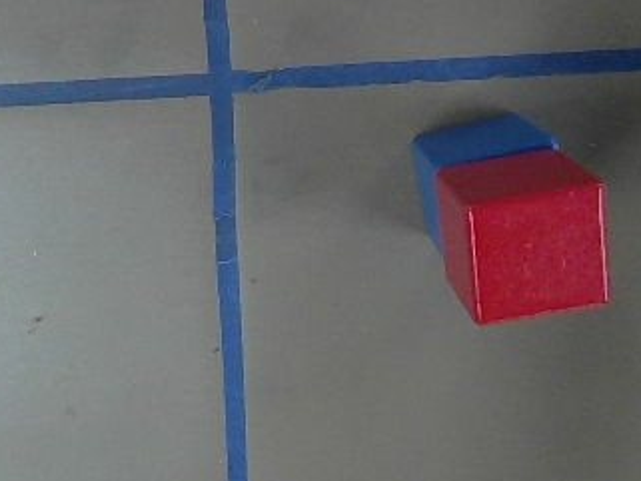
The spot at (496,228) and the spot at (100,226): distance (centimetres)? About 18.3 cm.
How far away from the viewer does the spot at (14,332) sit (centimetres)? About 43.6 cm.
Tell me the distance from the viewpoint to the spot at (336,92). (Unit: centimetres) About 41.5 cm.
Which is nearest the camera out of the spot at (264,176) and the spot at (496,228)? The spot at (496,228).
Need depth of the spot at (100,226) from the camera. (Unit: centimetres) About 42.3 cm.
